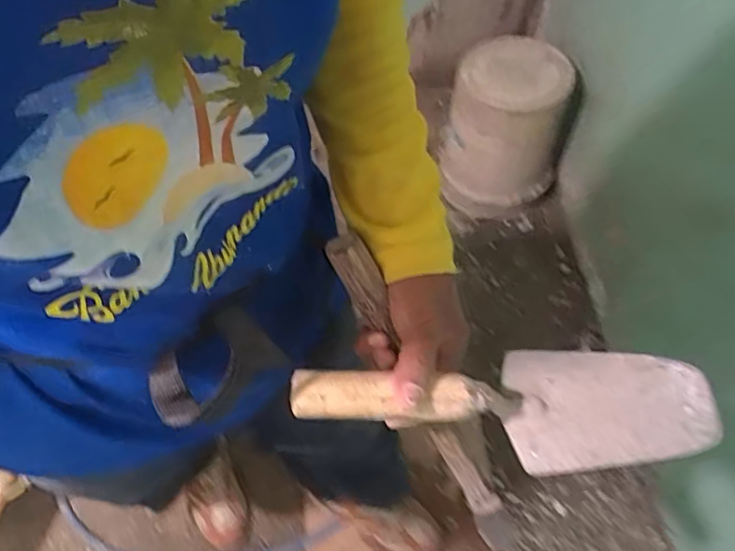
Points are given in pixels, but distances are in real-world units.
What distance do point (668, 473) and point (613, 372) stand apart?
0.925 meters

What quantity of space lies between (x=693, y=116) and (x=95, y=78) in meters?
1.181

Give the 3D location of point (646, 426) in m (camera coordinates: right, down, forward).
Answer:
(0.192, 0.105, 0.421)

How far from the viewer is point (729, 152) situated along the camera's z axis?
101.0 centimetres

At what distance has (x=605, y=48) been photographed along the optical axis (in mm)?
1415

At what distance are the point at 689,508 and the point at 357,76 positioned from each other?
1108mm

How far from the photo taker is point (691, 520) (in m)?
1.134

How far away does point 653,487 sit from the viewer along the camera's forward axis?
4.024 feet

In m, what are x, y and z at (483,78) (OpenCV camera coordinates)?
(0.265, -0.461, 1.378)

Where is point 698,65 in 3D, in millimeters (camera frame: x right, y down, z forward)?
(590, -378, 1111)

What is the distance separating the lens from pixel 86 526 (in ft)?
3.839

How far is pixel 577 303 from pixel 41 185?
4.672 ft

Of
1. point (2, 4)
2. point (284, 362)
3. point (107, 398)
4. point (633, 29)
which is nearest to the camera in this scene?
point (2, 4)

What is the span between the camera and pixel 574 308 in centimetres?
148.0

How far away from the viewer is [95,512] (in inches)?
46.52

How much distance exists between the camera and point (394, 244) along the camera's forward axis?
423 mm

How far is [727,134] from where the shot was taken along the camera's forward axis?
3.326 ft

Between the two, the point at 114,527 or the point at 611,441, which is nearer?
the point at 611,441

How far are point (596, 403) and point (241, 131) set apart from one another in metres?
0.321

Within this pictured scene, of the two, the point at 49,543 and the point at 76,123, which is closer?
the point at 76,123

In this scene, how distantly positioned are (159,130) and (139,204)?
37mm

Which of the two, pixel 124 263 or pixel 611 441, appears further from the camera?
pixel 611 441

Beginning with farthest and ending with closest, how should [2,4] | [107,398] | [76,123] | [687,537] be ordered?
[687,537] → [107,398] → [76,123] → [2,4]
